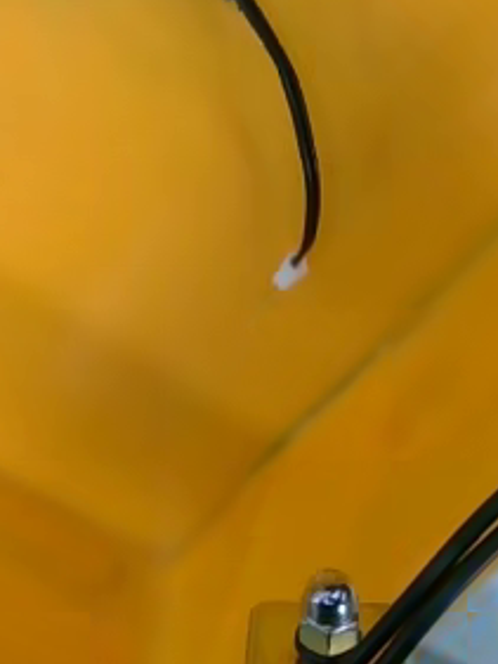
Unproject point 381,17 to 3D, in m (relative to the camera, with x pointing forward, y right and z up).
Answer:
(0.196, 0.029, 0.068)

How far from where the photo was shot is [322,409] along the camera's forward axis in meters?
0.251

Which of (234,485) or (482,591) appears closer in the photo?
(234,485)

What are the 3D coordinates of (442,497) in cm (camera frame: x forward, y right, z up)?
(19.5, 4.1, -3.5)

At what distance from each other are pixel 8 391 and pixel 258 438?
0.066 metres

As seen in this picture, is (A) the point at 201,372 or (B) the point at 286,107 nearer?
(B) the point at 286,107

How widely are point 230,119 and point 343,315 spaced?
0.059 m

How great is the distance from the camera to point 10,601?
23.6 cm

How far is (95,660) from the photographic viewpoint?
0.240 metres

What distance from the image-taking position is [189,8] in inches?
7.63

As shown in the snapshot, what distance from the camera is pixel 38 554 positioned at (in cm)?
25.2

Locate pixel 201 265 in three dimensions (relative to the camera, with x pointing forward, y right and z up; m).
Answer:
(0.227, -0.011, 0.016)

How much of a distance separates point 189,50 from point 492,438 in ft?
0.342

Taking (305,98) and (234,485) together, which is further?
(234,485)

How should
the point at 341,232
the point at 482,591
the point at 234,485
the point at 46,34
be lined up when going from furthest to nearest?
the point at 482,591, the point at 234,485, the point at 341,232, the point at 46,34

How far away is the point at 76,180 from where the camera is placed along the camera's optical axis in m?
0.214

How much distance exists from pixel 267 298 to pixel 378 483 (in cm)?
5.3

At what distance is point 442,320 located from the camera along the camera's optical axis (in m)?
0.229

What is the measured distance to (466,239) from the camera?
0.740 ft

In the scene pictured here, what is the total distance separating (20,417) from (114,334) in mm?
36

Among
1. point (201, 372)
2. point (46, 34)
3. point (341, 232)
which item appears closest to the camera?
point (46, 34)

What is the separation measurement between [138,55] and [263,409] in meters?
0.099

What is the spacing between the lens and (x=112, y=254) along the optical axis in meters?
0.224
